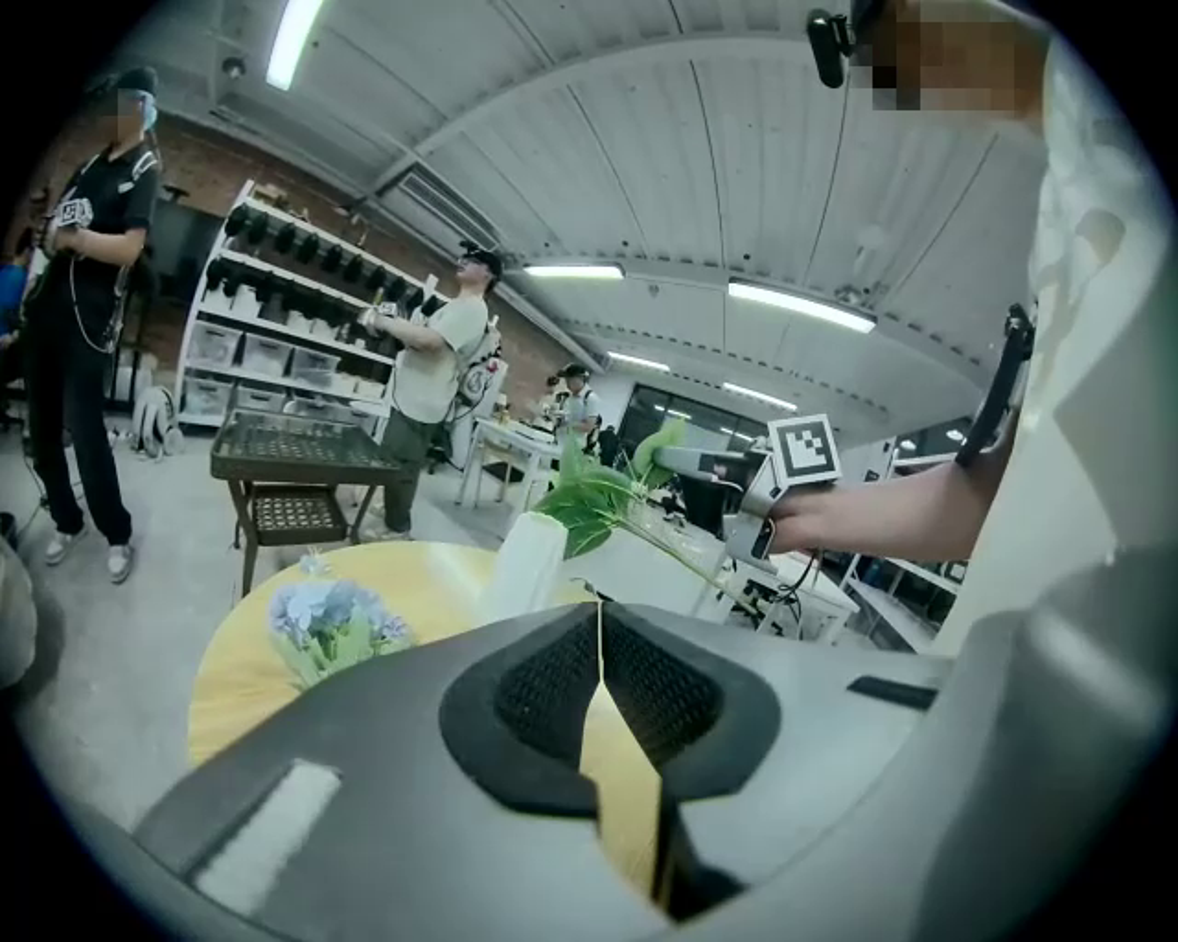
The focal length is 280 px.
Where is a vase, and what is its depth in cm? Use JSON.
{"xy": [523, 560], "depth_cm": 23.5}
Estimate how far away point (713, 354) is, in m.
3.914
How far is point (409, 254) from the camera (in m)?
2.367
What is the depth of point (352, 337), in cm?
197.6
